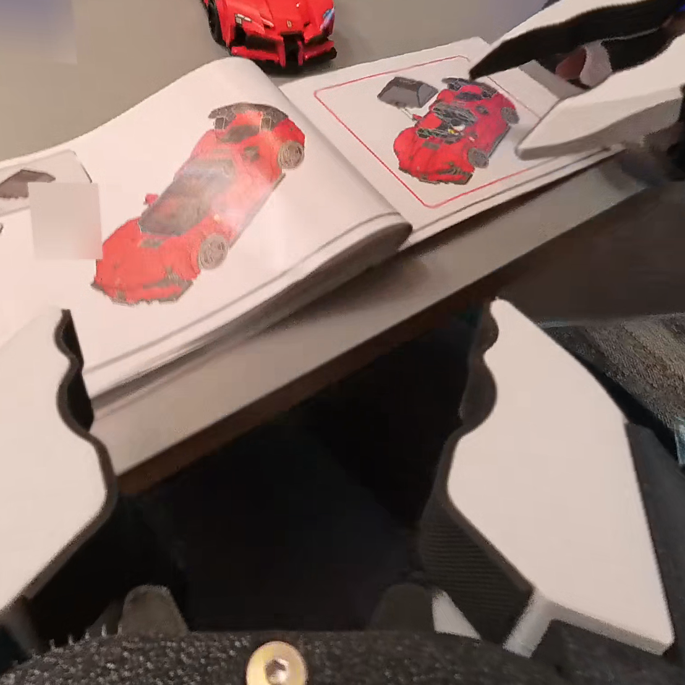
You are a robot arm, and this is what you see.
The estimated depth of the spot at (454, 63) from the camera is 0.325 m.
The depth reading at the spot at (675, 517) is 0.077 m.
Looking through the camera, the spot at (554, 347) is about 0.109 m away.
